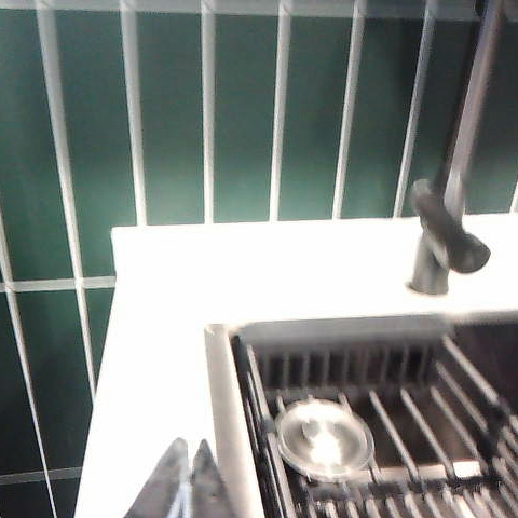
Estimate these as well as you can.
Query: Of the two ends of the x-interval covering the faucet and the round metal disc, which, left or right, is set by the faucet?
Result: right
Query: From which side of the photo should a sideways-moving cover start so that the faucet stays visible longer than the round metal disc, left or right?
Result: left
